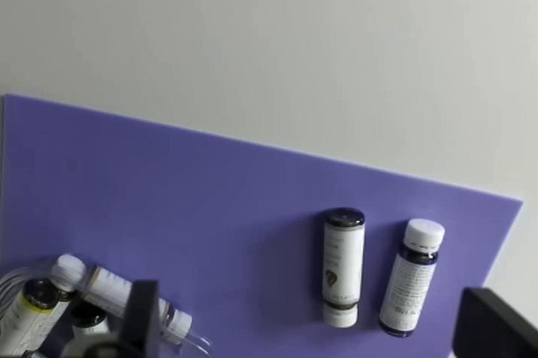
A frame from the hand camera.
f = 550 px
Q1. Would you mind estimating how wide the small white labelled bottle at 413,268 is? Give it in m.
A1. approximately 0.024 m

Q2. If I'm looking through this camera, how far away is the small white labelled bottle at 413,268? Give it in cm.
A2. approximately 34.5 cm

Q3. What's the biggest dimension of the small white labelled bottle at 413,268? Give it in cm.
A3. approximately 8.0 cm

